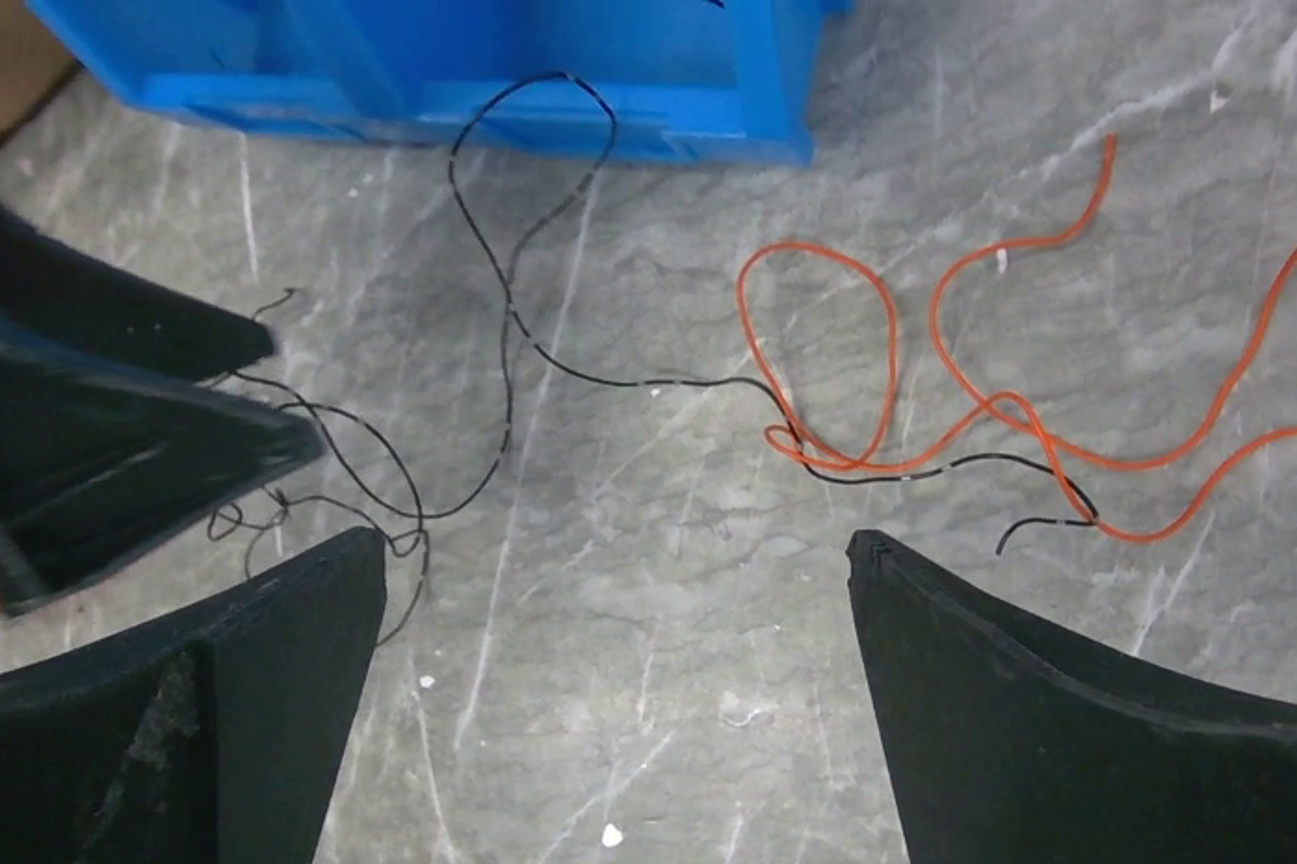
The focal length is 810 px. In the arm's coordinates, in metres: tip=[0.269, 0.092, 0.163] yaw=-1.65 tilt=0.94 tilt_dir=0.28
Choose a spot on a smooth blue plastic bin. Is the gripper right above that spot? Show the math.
Smooth blue plastic bin: pixel (335, 69)
Going straight down, the gripper lands at: (815, 488)
Gap right in the picture ≈ -0.148 m
Gap up in the picture ≈ 0.146 m
Picture right, in the arm's axes = (cos(yaw), sin(yaw)) = (cos(-1.65), sin(-1.65)) = (-0.079, -0.997)
Picture up, in the arm's axes = (-sin(yaw), cos(yaw)) = (0.997, -0.079)
Move = gap right · picture right + gap up · picture up = -0.148 · (-0.079, -0.997) + 0.146 · (0.997, -0.079) = (0.157, 0.136) m
Goal = tip + move = (0.269, 0.092) + (0.157, 0.136) = (0.426, 0.228) m
Length of the move = √(0.157² + 0.136²) = 0.208 m
Lined up (within 0.02 m)? 0.208 ≥ 0.02, so no
